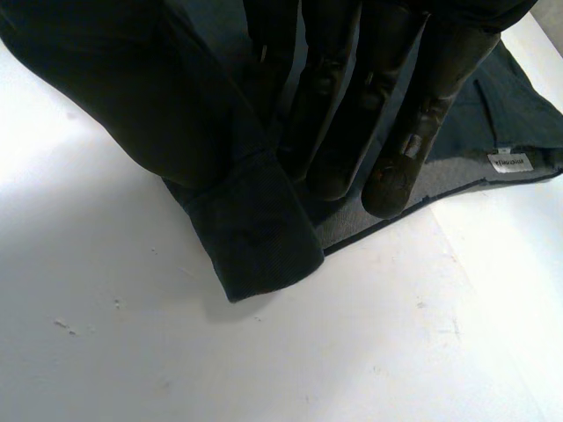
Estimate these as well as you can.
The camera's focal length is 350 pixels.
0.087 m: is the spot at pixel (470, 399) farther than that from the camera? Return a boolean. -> true
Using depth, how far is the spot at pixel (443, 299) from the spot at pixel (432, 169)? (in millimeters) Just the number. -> 90
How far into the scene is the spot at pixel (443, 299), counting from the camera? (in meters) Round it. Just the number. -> 0.19
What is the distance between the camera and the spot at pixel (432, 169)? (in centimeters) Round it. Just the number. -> 24
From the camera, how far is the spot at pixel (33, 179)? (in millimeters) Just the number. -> 124
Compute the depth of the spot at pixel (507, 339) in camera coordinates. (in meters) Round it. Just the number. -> 0.21
